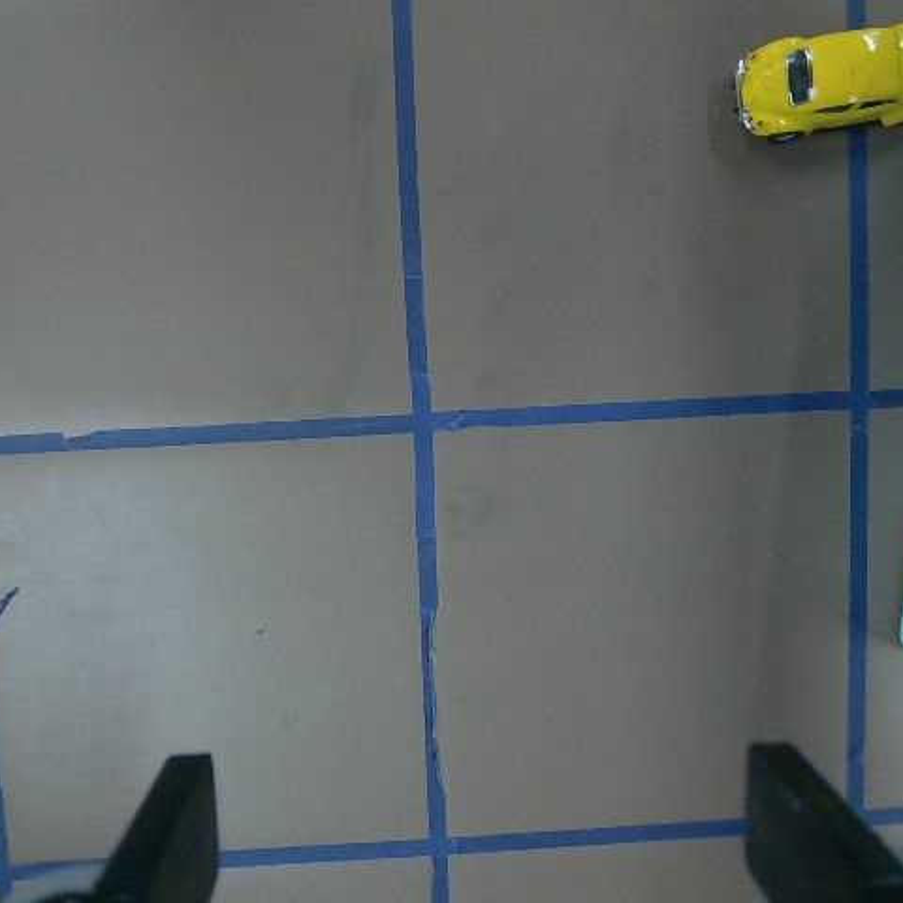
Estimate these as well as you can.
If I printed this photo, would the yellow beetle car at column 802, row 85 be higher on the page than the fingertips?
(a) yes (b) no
(a)
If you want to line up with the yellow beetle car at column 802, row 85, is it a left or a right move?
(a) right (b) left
(a)
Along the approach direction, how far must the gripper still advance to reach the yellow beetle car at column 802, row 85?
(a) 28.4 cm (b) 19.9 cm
(a)
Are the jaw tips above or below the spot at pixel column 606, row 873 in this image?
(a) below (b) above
(b)
